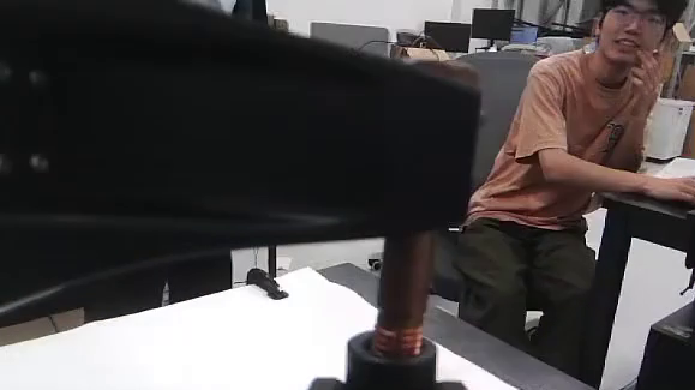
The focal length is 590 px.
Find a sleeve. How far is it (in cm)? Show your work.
Position in the image: (543, 102)
Edge pixels: (541, 66), (541, 149)
Size in the image = 149 - 66 = 83 px
Physical size: about 21.9 cm
Depth = focal length * physical size / size in the image = 590 * 21.9 / 83 = 155.7 cm
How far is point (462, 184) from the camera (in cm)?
9.3
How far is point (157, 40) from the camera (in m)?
0.073
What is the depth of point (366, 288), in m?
0.786
